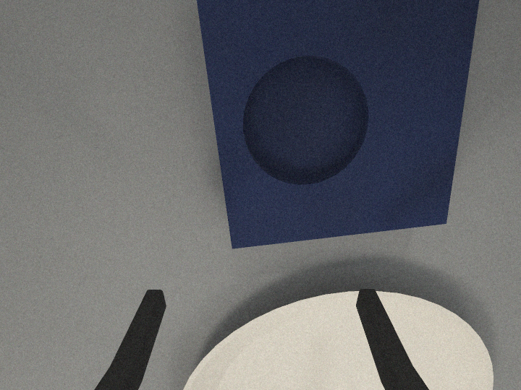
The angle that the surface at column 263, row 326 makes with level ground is 31°.
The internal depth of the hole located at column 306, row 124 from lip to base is 8 mm.
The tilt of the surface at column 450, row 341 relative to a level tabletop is 30°.
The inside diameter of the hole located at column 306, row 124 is 51 mm.
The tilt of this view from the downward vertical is 22°.
